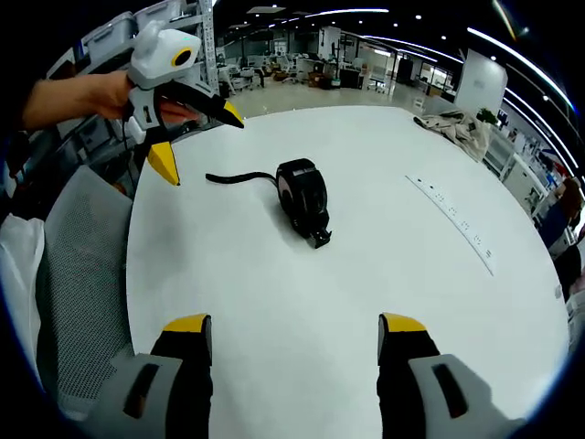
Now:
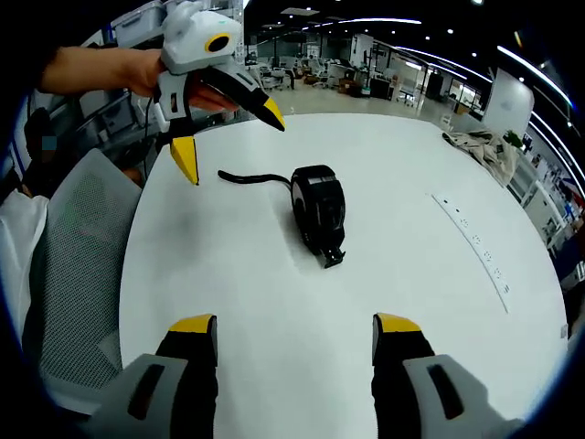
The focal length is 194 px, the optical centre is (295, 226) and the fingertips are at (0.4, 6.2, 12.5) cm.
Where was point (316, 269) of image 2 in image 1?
[308, 250]
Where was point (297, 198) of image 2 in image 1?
[284, 189]
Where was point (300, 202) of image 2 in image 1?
[287, 193]
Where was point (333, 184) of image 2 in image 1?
[314, 173]
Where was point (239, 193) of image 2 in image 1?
[227, 193]
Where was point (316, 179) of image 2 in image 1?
[299, 171]
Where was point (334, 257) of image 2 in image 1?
[322, 238]
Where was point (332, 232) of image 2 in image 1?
[317, 216]
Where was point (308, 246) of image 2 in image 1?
[298, 231]
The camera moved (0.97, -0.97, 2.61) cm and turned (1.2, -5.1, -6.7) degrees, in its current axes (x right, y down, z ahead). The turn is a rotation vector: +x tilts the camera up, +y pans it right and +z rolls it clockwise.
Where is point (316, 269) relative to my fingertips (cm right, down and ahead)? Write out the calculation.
Same point in image 1: (308, 250)
Lens distortion: too large to triangulate
Depth ≈ 22.3 cm
Right of the camera ≈ 2.4 cm
Down from the camera ≈ 5.1 cm
Offset = (right, down, depth) - fingertips = (2.4, 5.1, 22.3) - (0.4, 6.2, 12.5) = (2.0, -1.1, 9.8) cm
If I closed now, would that point be between the fingertips? no
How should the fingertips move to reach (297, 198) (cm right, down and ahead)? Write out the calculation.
Same point in image 1: (284, 189)
Lens distortion: small
Corrected for the turn = (284, 189) rotated by (-1.2, 5.1, 6.7) degrees = (305, 193)
Disparity in x = 305 - 297 = 8 px, too small to triangulate
Depth ≈ 22.7 cm
Right of the camera = (x - centre x) * depth / focal length = (297 - 295) * 22.7 / 194 = 0.2 cm
Down from the camera = (y - centre y) * depth / focal length = (198 - 226) * 22.7 / 194 = -3.3 cm
Offset = (right, down, depth) - fingertips = (0.2, -3.3, 22.7) - (0.4, 6.2, 12.5) = (-0.2, -9.5, 10.2) cm
If I closed now, would that point be between the fingertips? no
